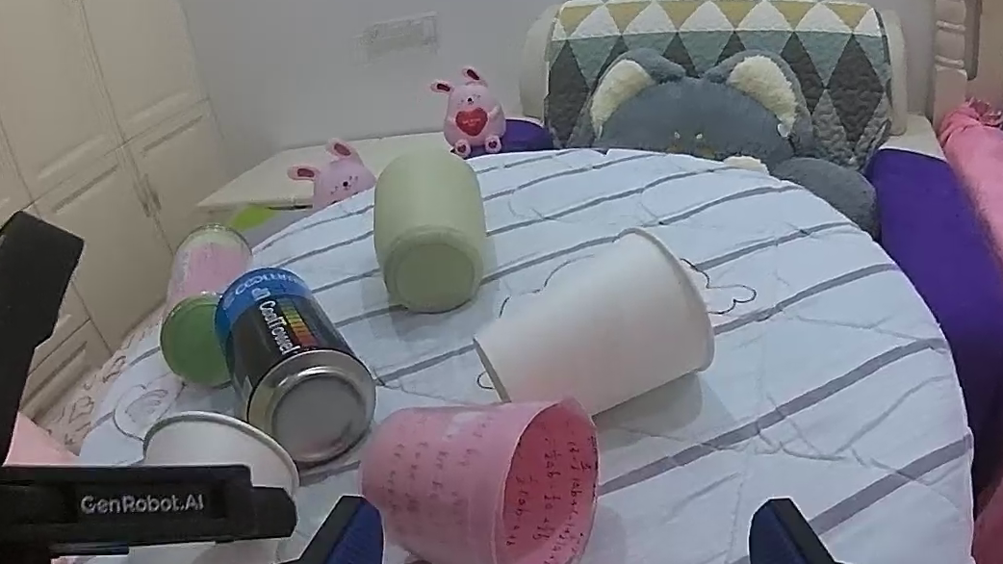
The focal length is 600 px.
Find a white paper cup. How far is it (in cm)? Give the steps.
Pixel: (619, 325)
Opposite edges: (493, 385), (697, 284)
Apparent size = √((697 - 493)² + (385 - 284)²) = 228 px
Real size ≈ 9.0 cm
Depth = focal length × real size / apparent size = 600 × 9.0 / 228 = 23.7 cm
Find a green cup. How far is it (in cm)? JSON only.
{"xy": [431, 230], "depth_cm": 32.8}
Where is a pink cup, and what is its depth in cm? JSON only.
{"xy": [485, 491], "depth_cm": 17.0}
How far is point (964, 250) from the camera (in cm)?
57.8
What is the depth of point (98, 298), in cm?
146.6
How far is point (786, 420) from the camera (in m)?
0.243
